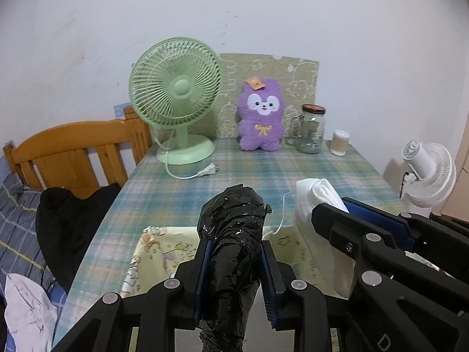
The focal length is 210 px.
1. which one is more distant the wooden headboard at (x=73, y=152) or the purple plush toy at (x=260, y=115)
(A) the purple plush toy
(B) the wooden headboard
(B) the wooden headboard
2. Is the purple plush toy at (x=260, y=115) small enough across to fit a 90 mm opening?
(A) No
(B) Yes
(A) No
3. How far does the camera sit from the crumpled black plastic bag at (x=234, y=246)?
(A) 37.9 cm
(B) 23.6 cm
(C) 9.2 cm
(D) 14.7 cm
(C) 9.2 cm
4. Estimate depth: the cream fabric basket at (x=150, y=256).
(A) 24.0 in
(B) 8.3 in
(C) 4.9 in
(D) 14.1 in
(B) 8.3 in
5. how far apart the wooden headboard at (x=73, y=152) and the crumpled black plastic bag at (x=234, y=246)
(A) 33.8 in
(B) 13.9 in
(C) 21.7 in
(A) 33.8 in
